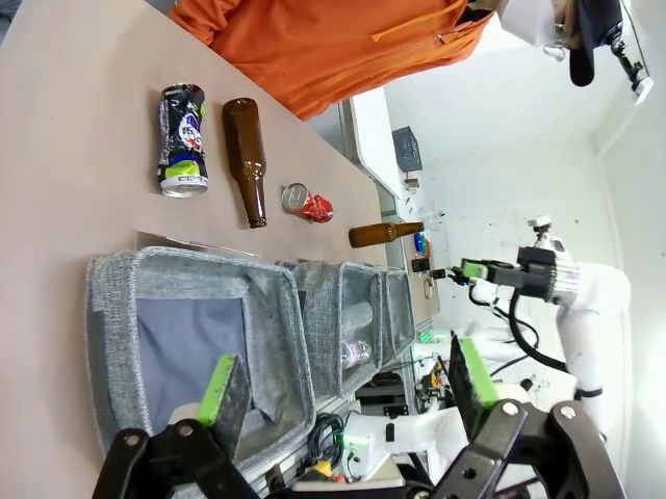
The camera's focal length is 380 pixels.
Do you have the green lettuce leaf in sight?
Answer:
no
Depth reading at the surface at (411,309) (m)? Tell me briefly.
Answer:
About 1.169 m from the camera.
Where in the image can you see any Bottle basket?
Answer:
(109,312)
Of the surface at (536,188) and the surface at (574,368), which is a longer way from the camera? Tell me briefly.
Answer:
The surface at (536,188), it's more distant.
